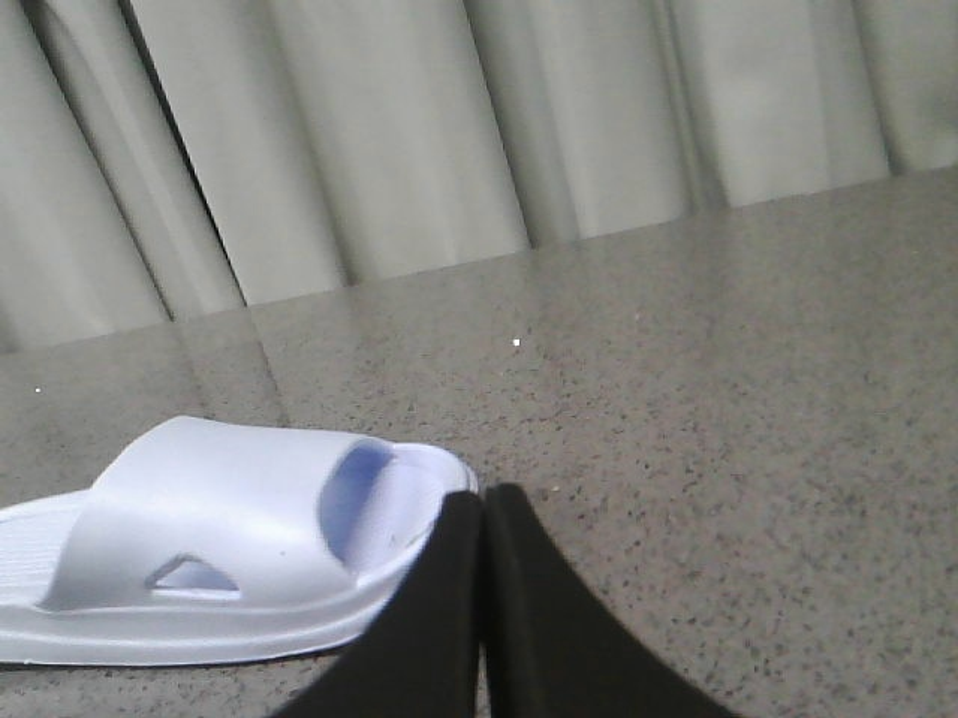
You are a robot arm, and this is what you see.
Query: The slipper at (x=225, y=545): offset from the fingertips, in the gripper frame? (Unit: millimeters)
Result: Left: 82 mm / down: 71 mm / forward: 99 mm.
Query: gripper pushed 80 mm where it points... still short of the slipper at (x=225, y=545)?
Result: Yes.
